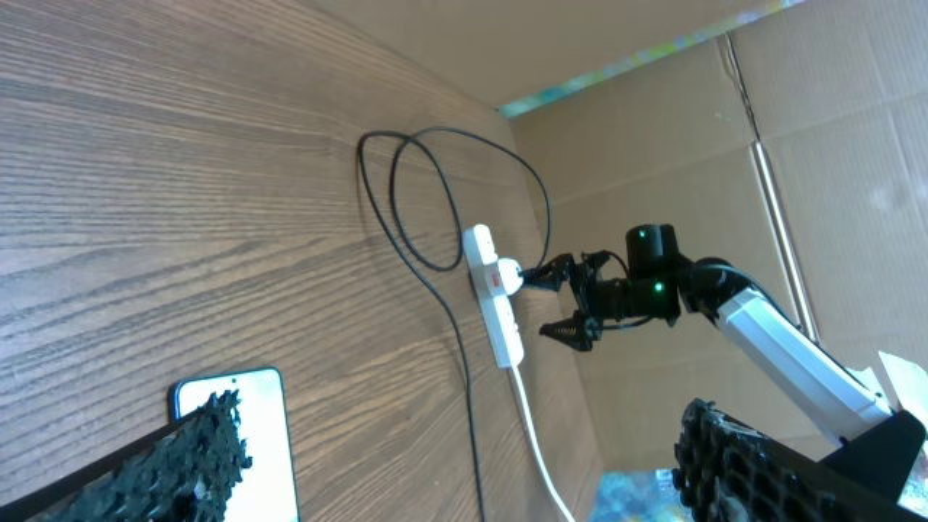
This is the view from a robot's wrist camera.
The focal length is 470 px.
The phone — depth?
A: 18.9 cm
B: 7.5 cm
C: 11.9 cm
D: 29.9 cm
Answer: D
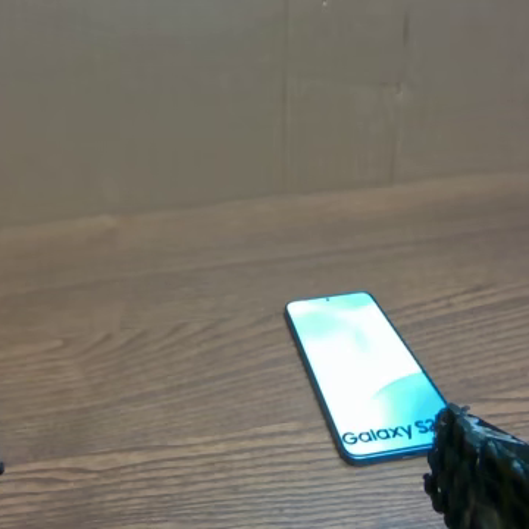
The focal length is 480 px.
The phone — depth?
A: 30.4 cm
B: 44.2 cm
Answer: A
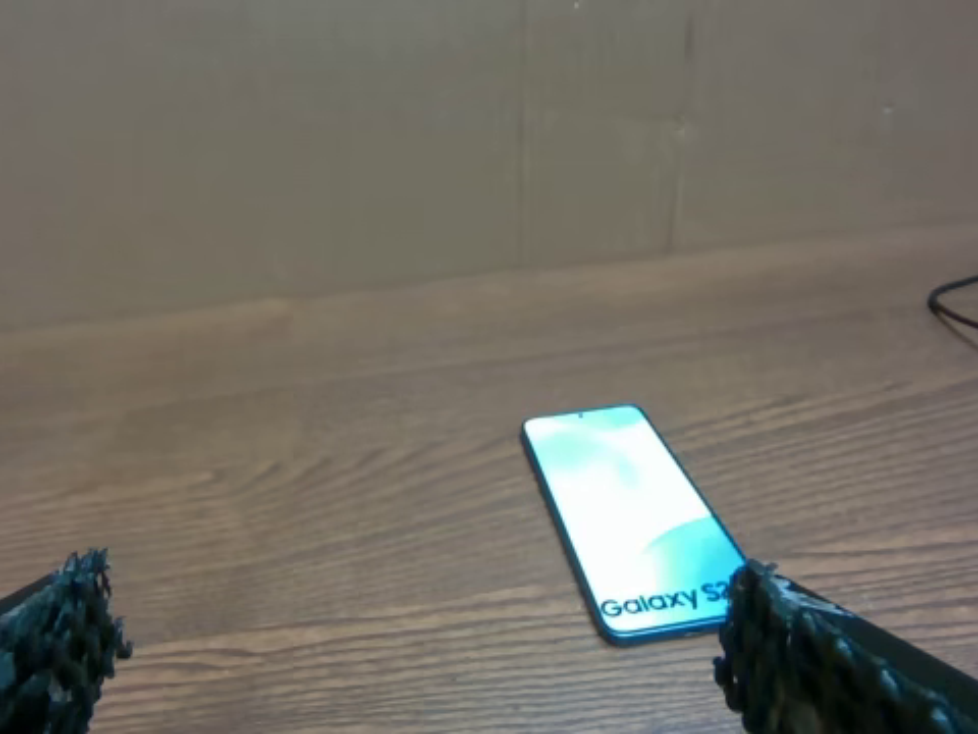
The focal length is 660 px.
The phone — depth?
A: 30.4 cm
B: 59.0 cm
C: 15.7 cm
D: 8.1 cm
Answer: A
